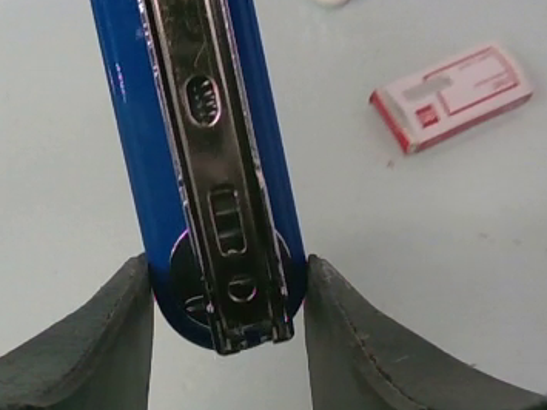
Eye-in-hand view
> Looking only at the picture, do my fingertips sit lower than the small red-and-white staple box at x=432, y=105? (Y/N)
Y
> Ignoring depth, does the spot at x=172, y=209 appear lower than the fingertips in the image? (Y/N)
N
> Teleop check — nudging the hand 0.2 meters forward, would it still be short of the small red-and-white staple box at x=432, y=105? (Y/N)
N
